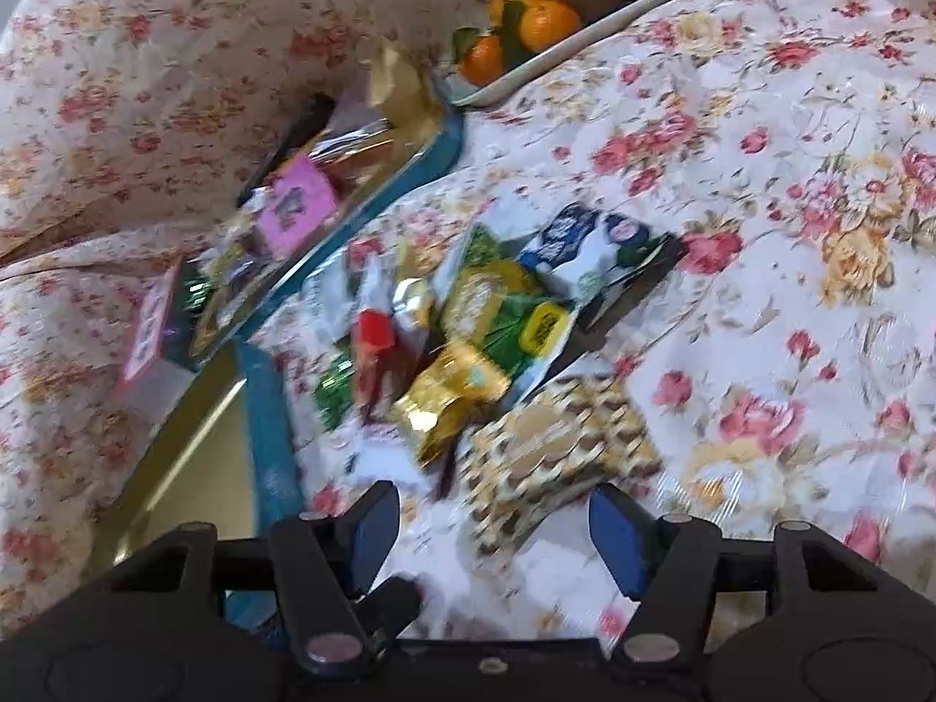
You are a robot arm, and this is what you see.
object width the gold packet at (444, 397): 1in
